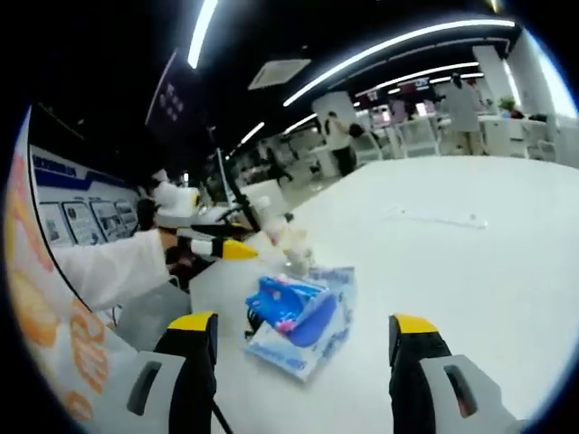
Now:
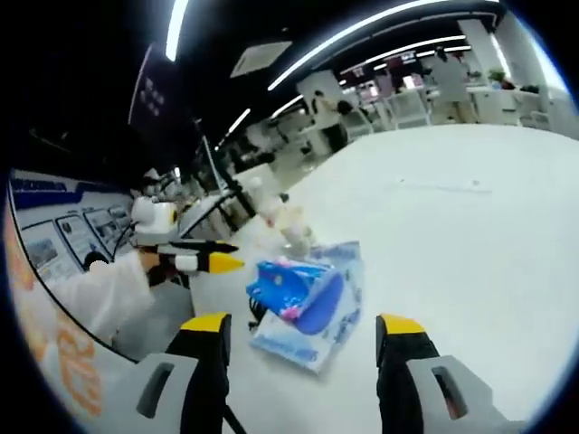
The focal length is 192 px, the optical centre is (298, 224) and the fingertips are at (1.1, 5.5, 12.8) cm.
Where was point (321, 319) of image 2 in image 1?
[313, 334]
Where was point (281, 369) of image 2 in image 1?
[271, 375]
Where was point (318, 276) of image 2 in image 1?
[314, 295]
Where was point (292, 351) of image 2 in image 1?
[283, 359]
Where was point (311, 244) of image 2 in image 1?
[310, 265]
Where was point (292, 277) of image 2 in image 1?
[290, 294]
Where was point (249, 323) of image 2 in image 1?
[245, 331]
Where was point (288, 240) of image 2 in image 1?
[289, 259]
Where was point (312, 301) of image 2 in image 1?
[306, 317]
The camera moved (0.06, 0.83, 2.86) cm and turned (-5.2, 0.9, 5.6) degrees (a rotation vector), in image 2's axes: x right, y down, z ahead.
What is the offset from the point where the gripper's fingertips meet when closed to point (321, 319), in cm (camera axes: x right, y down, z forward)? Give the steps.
In image 1: (313, 334)
Lens distortion: too large to triangulate
Depth by eye ≈ 23.0 cm
Right of the camera ≈ 3.0 cm
Down from the camera ≈ 12.5 cm
Offset = (right, down, depth) − fingertips = (3.0, 12.5, 23.0) − (1.1, 5.5, 12.8) = (1.9, 7.0, 10.2) cm
Between the fingers? no
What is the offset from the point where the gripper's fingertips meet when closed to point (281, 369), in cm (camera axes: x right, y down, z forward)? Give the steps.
In image 1: (271, 375)
Lens distortion: too large to triangulate
Depth by eye ≈ 20.6 cm
Right of the camera ≈ -2.3 cm
Down from the camera ≈ 19.7 cm
Offset = (right, down, depth) − fingertips = (-2.3, 19.7, 20.6) − (1.1, 5.5, 12.8) = (-3.4, 14.2, 7.8) cm
Between the fingers? no
